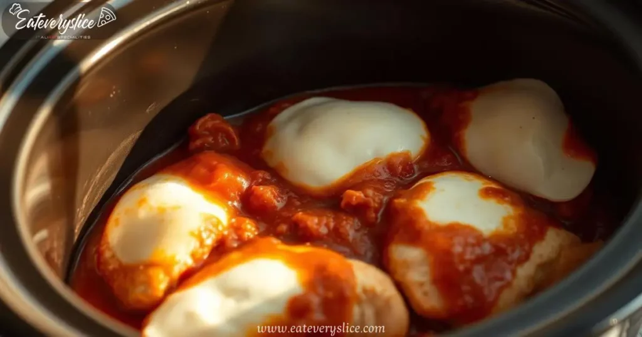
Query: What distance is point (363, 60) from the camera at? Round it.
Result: 61 cm
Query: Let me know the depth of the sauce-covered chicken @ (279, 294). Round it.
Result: 47 cm
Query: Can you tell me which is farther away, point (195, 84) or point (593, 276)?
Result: point (195, 84)
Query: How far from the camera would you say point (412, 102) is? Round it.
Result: 61 cm
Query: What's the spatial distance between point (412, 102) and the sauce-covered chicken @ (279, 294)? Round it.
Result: 19 cm
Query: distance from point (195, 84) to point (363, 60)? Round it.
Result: 11 cm
